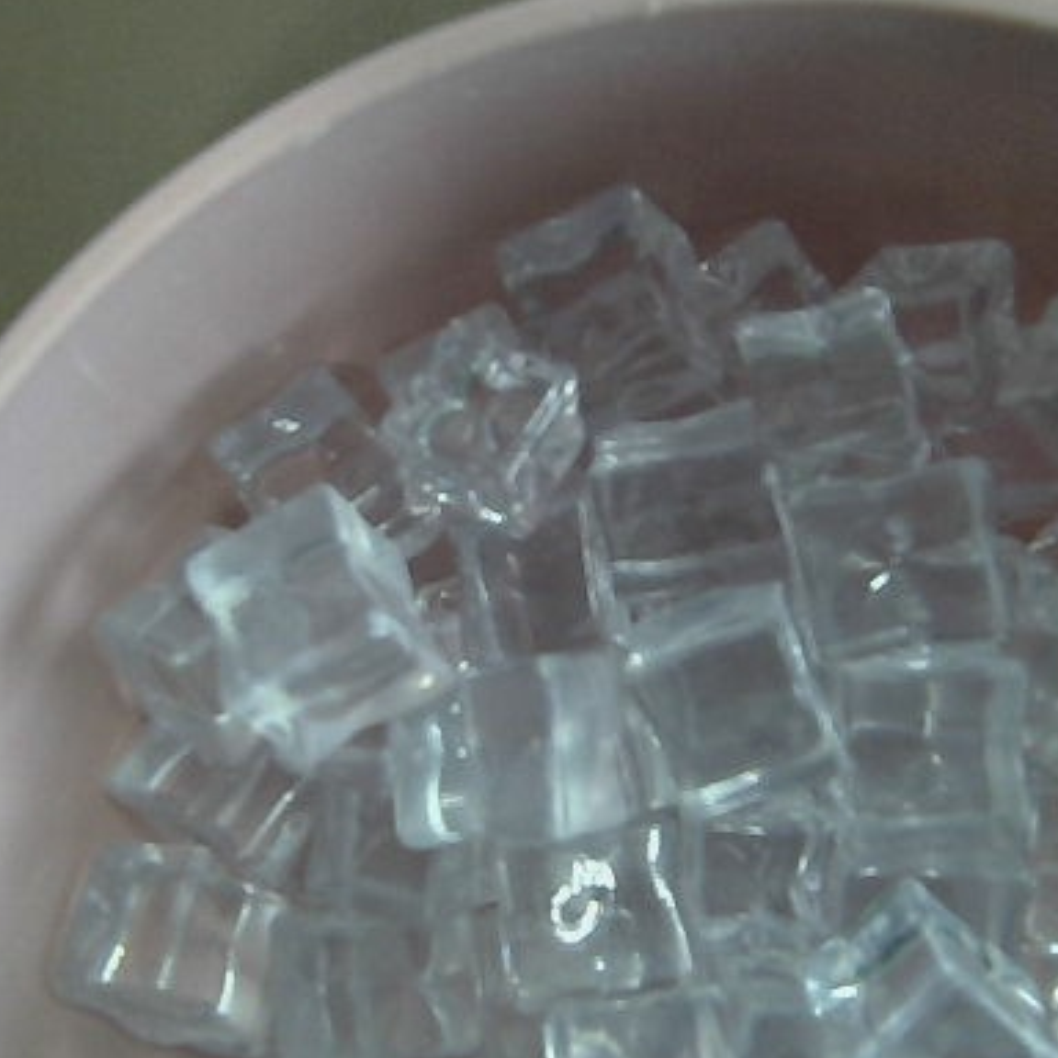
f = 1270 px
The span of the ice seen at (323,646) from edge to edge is 2.6 cm.
